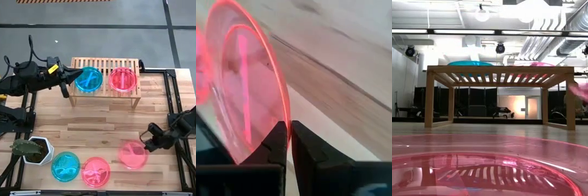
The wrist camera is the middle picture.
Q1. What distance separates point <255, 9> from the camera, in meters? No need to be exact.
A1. Approx. 0.21 meters.

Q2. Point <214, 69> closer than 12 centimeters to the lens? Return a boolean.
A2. False

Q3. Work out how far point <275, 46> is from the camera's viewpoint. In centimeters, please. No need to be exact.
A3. Approx. 21 centimeters.

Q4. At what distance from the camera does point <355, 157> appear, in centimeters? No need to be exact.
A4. Approx. 19 centimeters.

